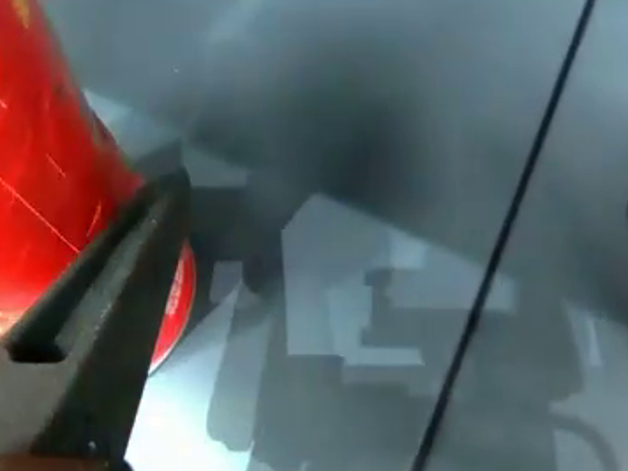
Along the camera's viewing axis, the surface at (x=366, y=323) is 19cm out.
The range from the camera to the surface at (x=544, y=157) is 20cm.
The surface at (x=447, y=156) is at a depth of 21cm.
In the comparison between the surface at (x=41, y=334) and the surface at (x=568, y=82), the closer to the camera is the surface at (x=41, y=334).
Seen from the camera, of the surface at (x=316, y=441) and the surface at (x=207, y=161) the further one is the surface at (x=207, y=161).
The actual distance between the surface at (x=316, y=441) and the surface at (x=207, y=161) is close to 10cm.
